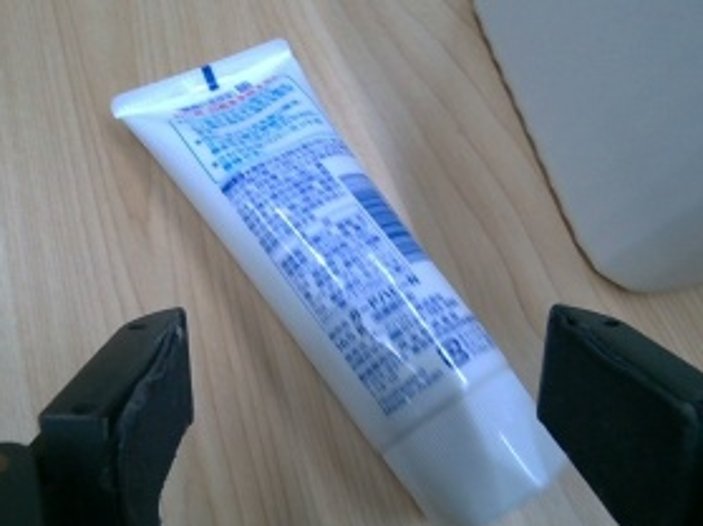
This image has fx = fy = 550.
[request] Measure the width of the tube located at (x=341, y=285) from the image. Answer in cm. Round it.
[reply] Around 4 cm.
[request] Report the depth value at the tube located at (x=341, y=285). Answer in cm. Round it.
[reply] Around 13 cm.
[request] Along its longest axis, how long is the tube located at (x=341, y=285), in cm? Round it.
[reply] Around 16 cm.
